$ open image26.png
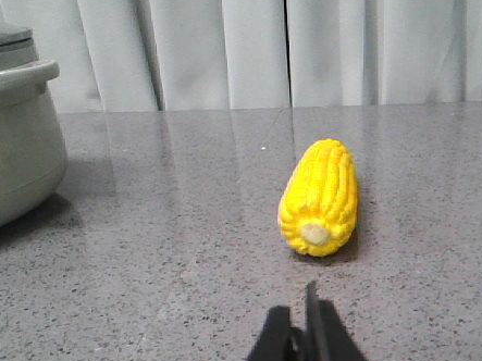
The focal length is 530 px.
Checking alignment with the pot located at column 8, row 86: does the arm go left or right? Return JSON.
{"estimate": "left"}
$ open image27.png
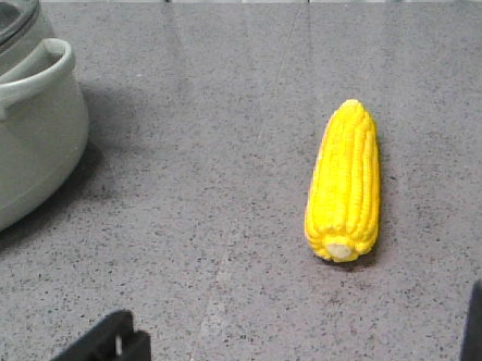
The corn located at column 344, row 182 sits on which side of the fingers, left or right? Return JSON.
{"estimate": "right"}
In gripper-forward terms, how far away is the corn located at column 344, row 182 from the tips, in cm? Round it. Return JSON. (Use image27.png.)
{"estimate_cm": 26}
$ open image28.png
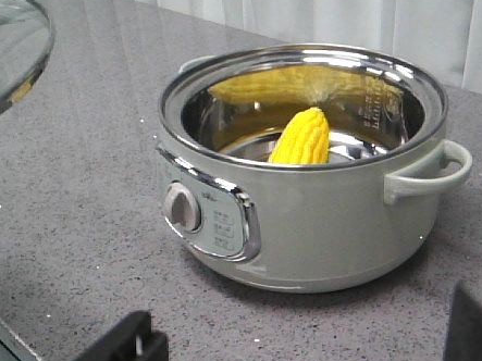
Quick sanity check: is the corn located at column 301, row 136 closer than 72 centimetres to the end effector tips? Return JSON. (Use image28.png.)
{"estimate": true}
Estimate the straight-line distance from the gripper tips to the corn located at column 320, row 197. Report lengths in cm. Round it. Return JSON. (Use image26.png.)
{"estimate_cm": 22}
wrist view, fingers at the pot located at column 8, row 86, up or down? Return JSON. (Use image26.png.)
{"estimate": "up"}
